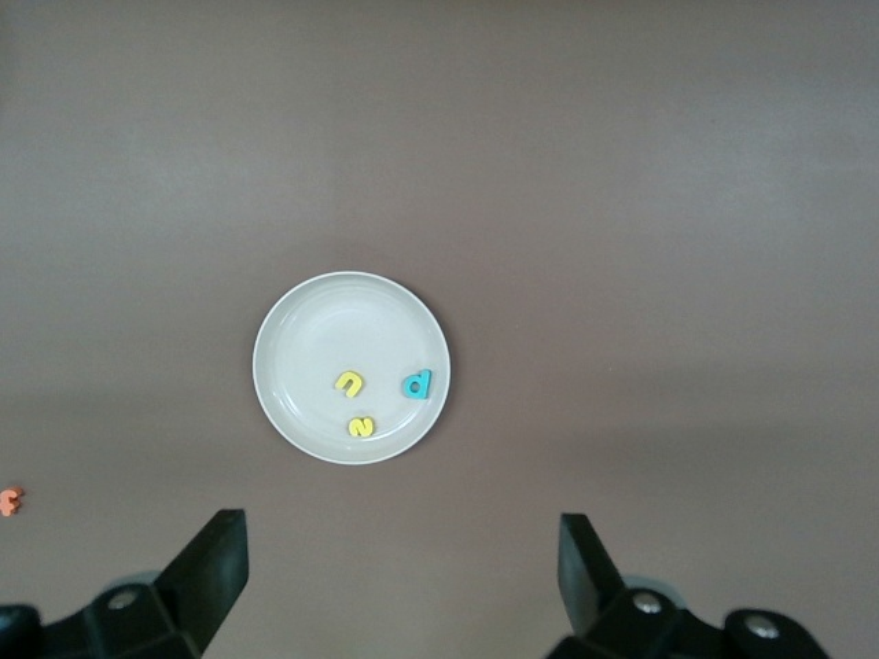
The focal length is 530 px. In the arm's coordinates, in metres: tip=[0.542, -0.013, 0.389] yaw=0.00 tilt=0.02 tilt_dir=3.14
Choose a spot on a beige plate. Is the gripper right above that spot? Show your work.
Beige plate: at (328, 330)
Spot straight below the gripper: (437, 348)
Error right in the picture ≈ -0.111 m
Error up in the picture ≈ 0.018 m
Picture right, in the arm's axes = (cos(yaw), sin(yaw)) = (cos(0.00), sin(0.00)) = (1.000, 0.000)
Picture up, in the arm's axes = (-sin(yaw), cos(yaw)) = (0.000, 1.000)
Move = error right × picture right + error up × picture up = -0.111 × (1.000, 0.000) + 0.018 × (0.000, 1.000) = (-0.111, 0.018) m
New position = tip + move = (0.542, -0.013) + (-0.111, 0.018) = (0.431, 0.005) m
Length of the move = √((-0.111)² + 0.018²) = 0.112 m
Lined up (within 0.02 m)? 0.112 ≥ 0.02, so no
